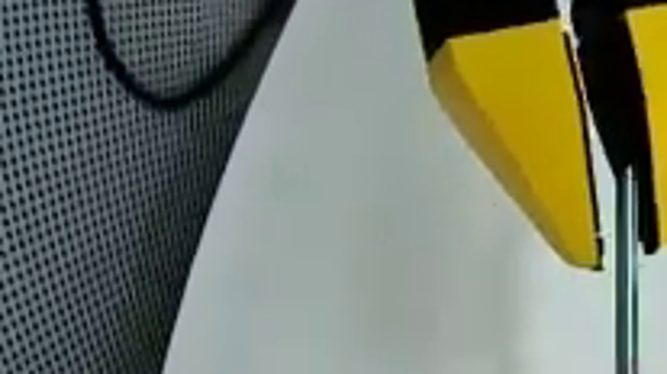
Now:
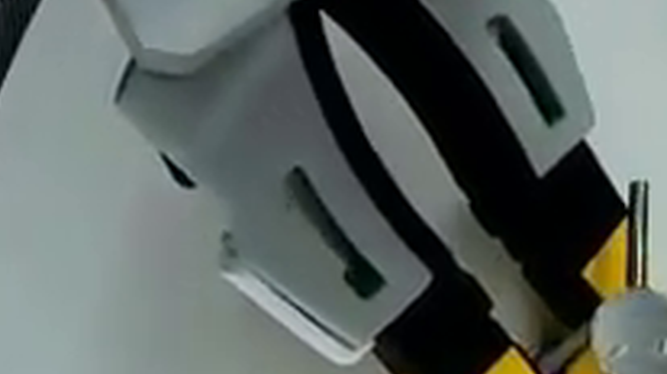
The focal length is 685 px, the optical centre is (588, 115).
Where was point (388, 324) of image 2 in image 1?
moved
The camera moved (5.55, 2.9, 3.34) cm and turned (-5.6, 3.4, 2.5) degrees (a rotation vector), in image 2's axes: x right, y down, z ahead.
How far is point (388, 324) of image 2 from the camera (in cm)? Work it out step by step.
Same point in image 1: it moved, so can't triangulate
Depth by eye ~ 11.8 cm
